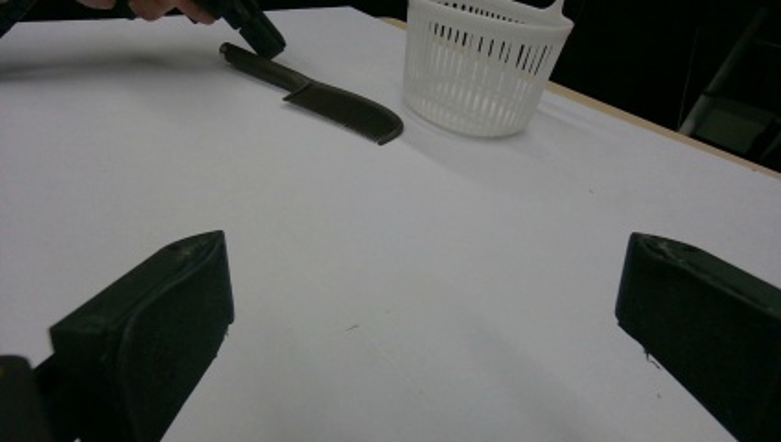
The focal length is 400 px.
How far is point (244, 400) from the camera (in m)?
0.152
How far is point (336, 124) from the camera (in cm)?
34.1
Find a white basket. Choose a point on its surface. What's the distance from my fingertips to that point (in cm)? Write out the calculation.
Where the fingertips would meet: at (421, 244), depth ≈ 11.2 cm
White basket: at (483, 43), depth ≈ 29.8 cm
Ahead = object depth - fingertip depth = 29.8 - 11.2 = 18.6 cm
Right of the fingertips ≈ 6.1 cm
Down from the fingertips ≈ -13.9 cm
Straight-line distance = √(ahead² + right² + down²) = √(18.6² + 6.1² + (-13.9)²) = 24.0 cm
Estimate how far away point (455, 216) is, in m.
0.257
